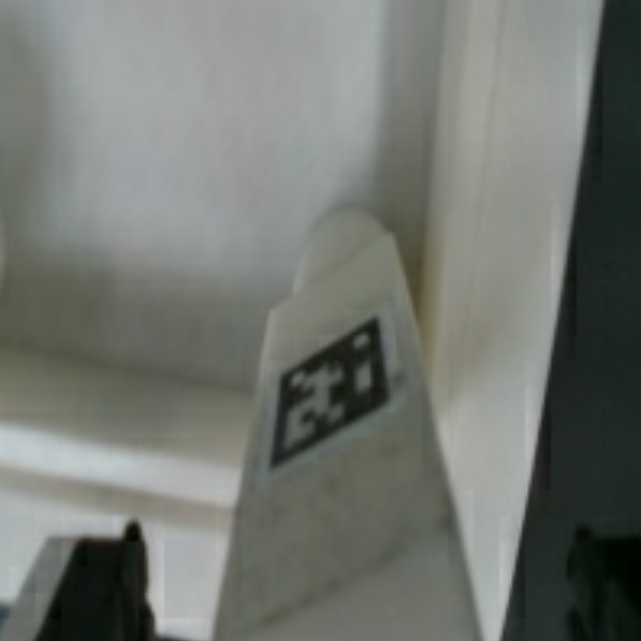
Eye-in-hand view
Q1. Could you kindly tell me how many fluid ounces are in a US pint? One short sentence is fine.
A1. There are 16 US fluid ounces in a US pint.

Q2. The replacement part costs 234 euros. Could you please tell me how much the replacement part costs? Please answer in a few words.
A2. 234 euros

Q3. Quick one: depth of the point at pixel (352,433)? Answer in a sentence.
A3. Relative to the camera, the point at pixel (352,433) sits at a depth of 3.1 inches.

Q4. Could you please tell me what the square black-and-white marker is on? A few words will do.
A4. On a pale, whitish bar

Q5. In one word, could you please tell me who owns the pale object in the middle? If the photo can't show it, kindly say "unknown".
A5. Unknown

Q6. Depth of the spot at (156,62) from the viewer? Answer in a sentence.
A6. The spot at (156,62) lies at roughly 5.3 inches from the camera.

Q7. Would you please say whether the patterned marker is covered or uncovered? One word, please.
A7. Uncovered

